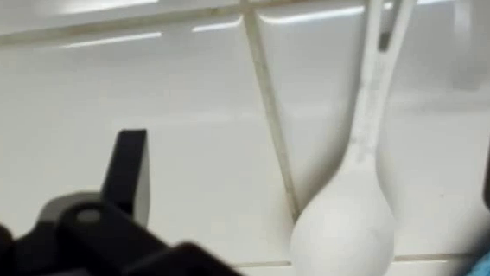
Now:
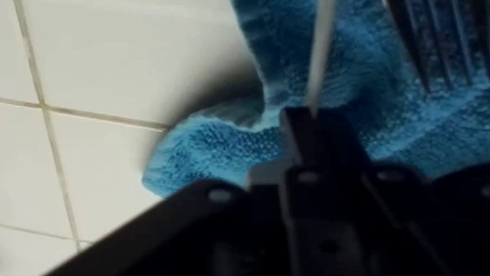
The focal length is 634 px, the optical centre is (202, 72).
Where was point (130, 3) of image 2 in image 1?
[418, 125]
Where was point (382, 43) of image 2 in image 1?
out of view
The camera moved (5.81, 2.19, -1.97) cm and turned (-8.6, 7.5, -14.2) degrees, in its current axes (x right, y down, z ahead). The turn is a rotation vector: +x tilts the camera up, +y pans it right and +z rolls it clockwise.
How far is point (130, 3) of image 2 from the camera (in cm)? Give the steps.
In image 1: (418, 125)
Lens distortion: small
With the camera's turn undone = (418, 125) rotated by (8.6, -7.5, 14.2) degrees = (321, 70)
Parallax in x = 321 - 130 = 191 px
Pixels from centre = 321 - 202 = 119 px
Depth = (focal length * move right - pixels from centre * move ahead) / parallax = (634 * 5.81 - 119 * (-1.97)) / 191 = (3683.54 - (-234.43)) / 191 = 3917.97 / 191 = 20.5 cm
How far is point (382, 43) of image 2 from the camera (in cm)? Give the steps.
In image 1: out of view, so can't triangulate
Depth ≈ 18.6 cm
